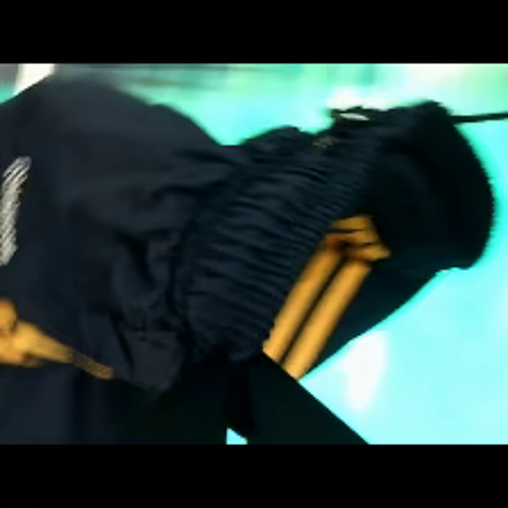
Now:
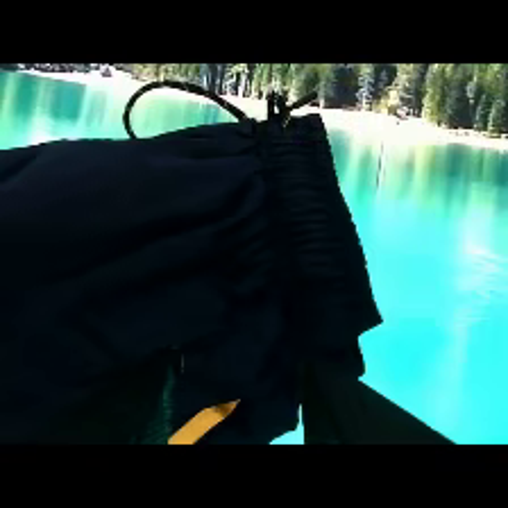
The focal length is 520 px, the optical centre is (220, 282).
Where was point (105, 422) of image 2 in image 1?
on the gripper
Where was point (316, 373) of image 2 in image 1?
on the gripper
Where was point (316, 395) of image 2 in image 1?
on the gripper
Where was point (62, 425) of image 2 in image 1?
on the gripper
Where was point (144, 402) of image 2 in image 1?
on the gripper
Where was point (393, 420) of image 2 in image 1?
on the gripper
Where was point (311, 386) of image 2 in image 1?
on the gripper
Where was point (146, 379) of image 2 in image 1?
on the gripper
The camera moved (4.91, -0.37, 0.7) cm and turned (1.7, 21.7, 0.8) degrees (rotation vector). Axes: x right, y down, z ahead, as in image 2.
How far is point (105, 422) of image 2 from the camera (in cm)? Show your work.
Match in image 1: it moves with the camera, so can't triangulate
Depth ≈ 10.6 cm
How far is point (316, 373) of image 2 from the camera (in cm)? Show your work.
Match in image 1: it moves with the camera, so can't triangulate
Depth ≈ 13.9 cm
